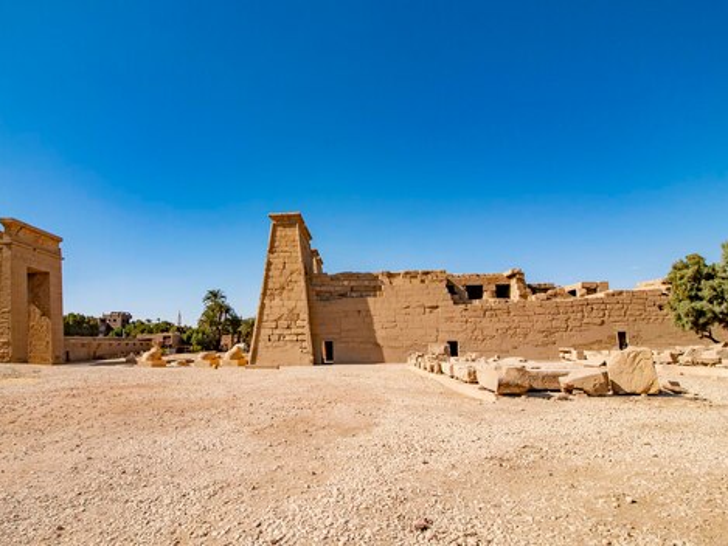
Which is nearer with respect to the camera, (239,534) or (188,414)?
(239,534)

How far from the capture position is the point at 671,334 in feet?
64.4

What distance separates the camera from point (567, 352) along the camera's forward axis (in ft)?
61.2

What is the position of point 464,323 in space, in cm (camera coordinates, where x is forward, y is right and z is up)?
(1964, 422, -217)

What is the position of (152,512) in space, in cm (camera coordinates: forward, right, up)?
(308, -151, -171)

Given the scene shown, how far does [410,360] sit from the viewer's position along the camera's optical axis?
17.6 metres

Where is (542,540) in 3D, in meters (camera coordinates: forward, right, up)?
(2.80, 1.06, -1.61)

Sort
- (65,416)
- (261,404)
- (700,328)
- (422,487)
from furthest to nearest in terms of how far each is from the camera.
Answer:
1. (700,328)
2. (261,404)
3. (65,416)
4. (422,487)

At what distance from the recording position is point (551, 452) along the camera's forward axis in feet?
15.3

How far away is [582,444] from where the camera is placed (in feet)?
16.2

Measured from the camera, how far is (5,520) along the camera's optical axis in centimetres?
289

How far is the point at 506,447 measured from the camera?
4812 millimetres

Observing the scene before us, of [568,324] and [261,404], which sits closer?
[261,404]

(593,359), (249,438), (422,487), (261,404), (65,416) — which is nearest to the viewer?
(422,487)

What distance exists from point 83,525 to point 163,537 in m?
0.64

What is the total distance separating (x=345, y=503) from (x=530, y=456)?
6.89 feet

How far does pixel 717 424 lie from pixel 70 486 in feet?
23.6

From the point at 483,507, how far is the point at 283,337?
51.7 ft

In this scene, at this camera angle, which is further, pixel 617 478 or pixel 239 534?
pixel 617 478

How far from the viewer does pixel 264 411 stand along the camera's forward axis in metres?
6.81

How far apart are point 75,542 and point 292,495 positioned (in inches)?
58.1

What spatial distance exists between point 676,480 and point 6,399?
961 centimetres

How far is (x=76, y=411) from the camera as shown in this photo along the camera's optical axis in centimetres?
658
